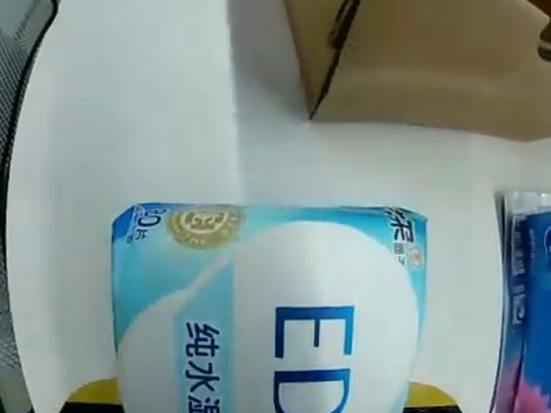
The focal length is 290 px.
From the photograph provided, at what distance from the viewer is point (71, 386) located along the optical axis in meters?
0.098

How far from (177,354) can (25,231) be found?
126 mm

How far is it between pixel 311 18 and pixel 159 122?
0.081 m

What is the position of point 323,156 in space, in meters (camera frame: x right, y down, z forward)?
(0.021, -0.022, 0.125)

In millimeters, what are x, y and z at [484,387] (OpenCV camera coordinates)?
(121, 93, 108)

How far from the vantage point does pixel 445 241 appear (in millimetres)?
121

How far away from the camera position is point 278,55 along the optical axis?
0.135 meters

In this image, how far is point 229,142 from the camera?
0.124m

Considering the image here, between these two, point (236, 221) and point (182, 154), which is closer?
point (236, 221)

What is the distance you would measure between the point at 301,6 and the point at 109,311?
16.2 centimetres

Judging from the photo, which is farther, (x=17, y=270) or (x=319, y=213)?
(x=17, y=270)

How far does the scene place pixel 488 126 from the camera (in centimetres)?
12.1

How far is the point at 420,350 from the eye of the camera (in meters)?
0.111

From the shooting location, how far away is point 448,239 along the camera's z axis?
0.121 meters

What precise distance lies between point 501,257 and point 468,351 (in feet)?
0.175

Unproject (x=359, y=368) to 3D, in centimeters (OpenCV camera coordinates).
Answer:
(2.0, 3.6, 5.7)

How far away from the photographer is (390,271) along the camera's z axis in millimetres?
64

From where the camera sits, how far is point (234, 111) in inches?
5.02

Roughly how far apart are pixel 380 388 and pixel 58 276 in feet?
0.464

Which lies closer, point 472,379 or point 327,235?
point 327,235

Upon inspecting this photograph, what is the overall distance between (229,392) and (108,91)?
0.150m
